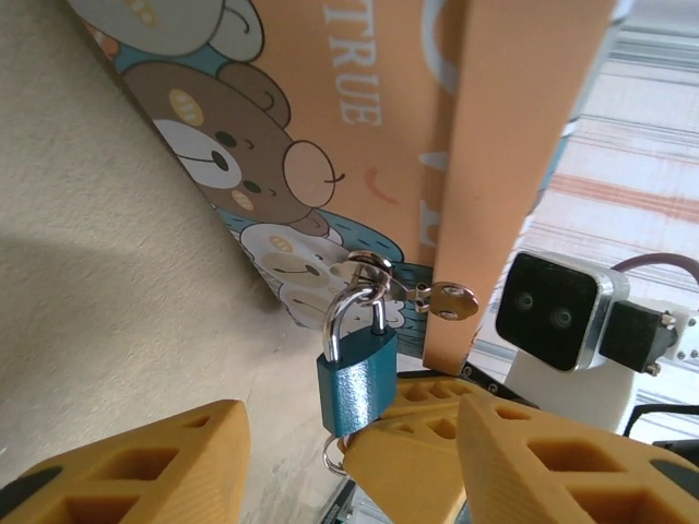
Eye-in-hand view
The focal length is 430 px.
Question: In the camera on the hand, the tin at pixel (328, 98) is how much up or down from the gripper center line in cm?
Answer: 6.6 centimeters up

Question: left or right to line up w/ the small brass disc at pixel (451, 300)?
Answer: right

Question: you're the gripper. is the padlock at pixel (357, 384) less than 4 centimeters from your fingertips?
Answer: yes

